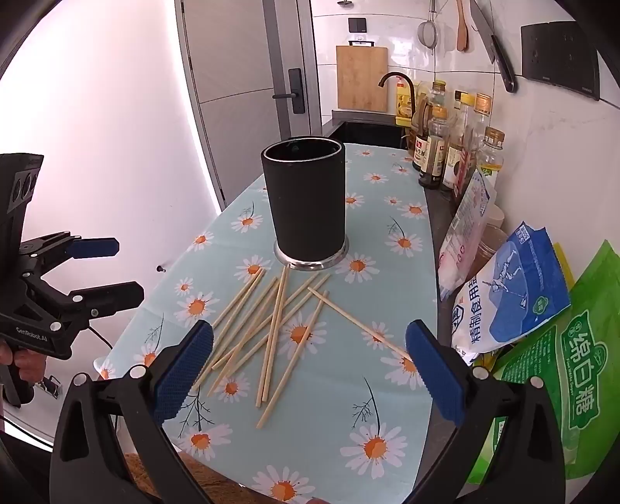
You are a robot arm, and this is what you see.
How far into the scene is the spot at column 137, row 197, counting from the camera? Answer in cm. Measured from the camera, the spot at column 137, row 197 is 117.8 cm away.
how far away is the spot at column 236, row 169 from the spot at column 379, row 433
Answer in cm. The distance separating the spot at column 379, row 433 and the spot at column 236, row 169 is roughly 174.5 cm.
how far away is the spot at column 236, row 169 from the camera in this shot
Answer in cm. Seen from the camera, the spot at column 236, row 169 lies at a depth of 160.4 cm.
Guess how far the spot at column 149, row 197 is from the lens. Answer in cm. The spot at column 149, row 197 has a depth from the camera of 126.8 cm.
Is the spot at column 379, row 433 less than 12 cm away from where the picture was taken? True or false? false
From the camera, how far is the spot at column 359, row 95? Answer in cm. The spot at column 359, row 95 is at a depth of 98.1 cm.
